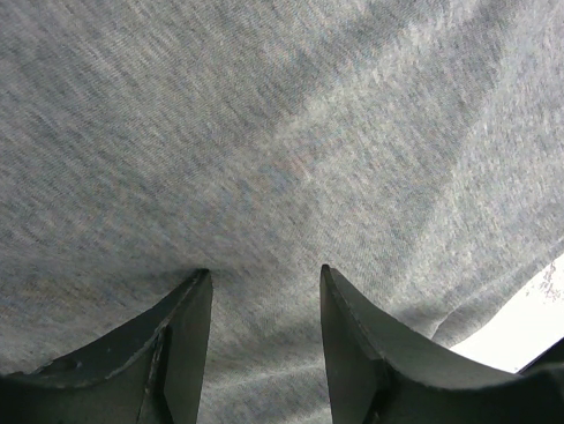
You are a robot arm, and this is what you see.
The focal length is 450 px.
1. Ignoring left-right and up-down, how far ahead of the fingers along the gripper's pointing direction is the grey t-shirt @ (126,117)?
It's 1.4 centimeters.
2. Does reaching the grey t-shirt @ (126,117) mean moving the hand left or right?
Confirmed: left.
